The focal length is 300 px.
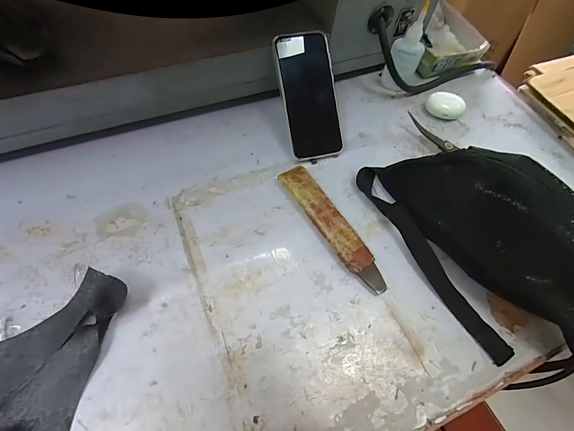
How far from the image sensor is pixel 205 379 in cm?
29.3

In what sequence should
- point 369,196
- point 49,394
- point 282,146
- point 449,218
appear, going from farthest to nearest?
point 282,146 > point 369,196 > point 449,218 > point 49,394

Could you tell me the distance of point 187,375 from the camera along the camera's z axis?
295 mm

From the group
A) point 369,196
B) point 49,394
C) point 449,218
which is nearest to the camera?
point 49,394

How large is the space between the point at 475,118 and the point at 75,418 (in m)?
0.640

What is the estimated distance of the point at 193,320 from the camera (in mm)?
319

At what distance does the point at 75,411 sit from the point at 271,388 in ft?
0.587

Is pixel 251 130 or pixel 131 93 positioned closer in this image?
pixel 131 93

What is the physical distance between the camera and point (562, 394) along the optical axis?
0.703 meters

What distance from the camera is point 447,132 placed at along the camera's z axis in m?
0.472

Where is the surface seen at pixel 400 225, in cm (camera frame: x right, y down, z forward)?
(13.7, 1.2, 36.7)

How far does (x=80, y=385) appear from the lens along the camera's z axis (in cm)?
28.4

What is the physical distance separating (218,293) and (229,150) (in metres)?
0.201

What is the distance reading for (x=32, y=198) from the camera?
0.371 metres

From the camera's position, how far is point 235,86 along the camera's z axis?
1.418 feet

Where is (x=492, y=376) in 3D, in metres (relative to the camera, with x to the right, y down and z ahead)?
(0.209, 0.163, 0.307)

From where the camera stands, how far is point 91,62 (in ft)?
1.169

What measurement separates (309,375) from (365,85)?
451 mm

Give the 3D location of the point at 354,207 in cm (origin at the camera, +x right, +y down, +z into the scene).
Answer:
(8.9, -1.1, 40.0)

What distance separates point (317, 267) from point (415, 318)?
0.120 m

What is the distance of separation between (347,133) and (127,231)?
334mm

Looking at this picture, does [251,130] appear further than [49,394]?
Yes

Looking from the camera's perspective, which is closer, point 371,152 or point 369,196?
point 369,196
